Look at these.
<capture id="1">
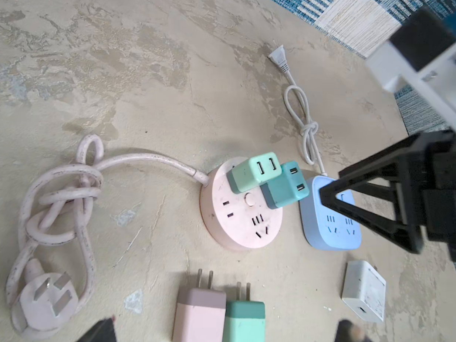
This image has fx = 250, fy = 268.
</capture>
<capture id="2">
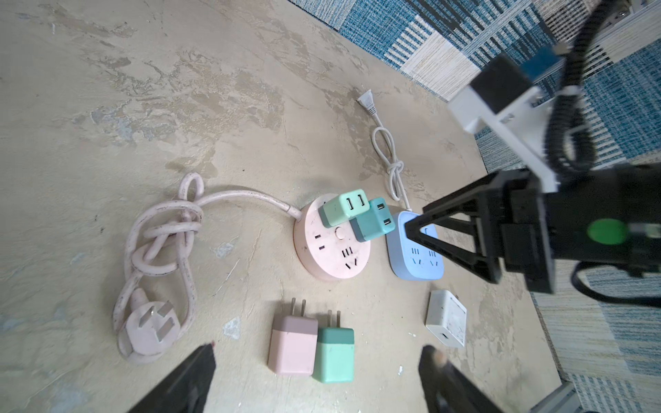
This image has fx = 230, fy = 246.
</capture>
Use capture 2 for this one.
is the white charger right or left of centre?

right

